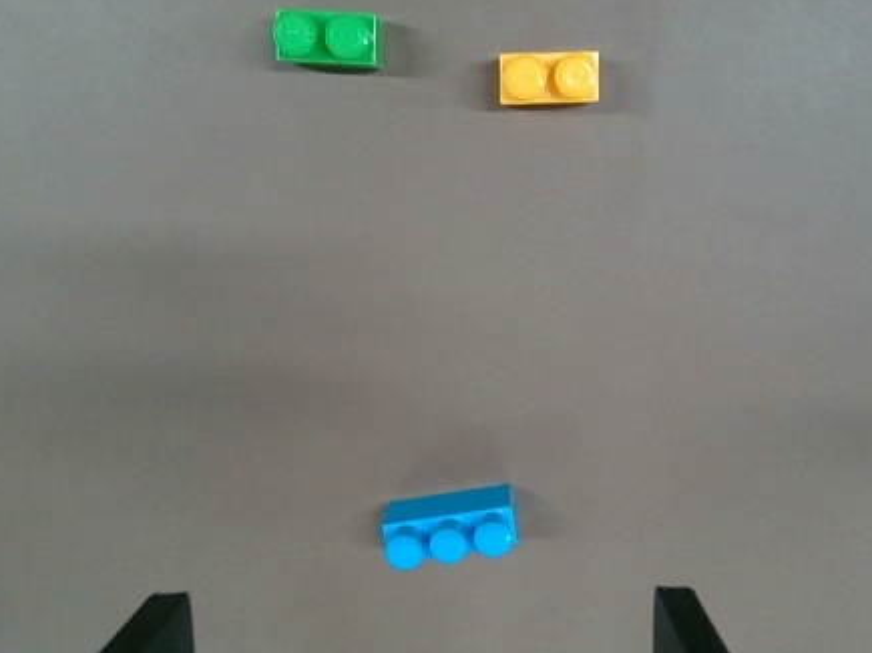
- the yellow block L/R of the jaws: Right
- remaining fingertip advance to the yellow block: 32.8 cm
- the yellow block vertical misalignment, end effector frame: Up 17.5 cm
